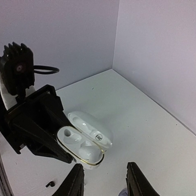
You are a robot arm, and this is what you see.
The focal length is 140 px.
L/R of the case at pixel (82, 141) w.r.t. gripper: Left
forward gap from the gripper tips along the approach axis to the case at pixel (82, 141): 37 millimeters
